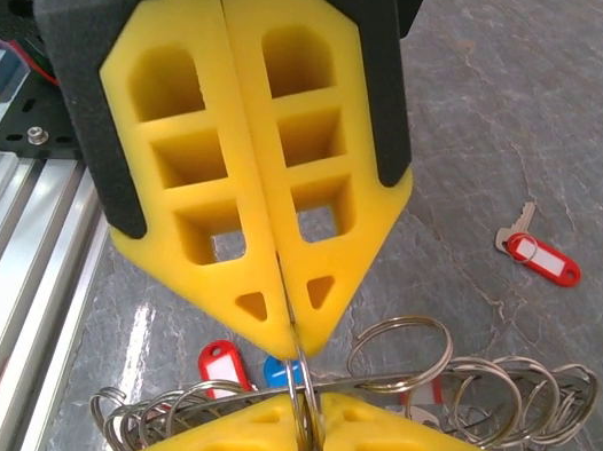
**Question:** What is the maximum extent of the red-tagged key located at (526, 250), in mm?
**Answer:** 49 mm

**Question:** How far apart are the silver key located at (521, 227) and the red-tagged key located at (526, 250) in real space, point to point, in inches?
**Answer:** 1 in

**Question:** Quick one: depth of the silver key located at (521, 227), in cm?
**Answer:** 30 cm

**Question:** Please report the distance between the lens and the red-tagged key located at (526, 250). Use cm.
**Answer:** 29 cm

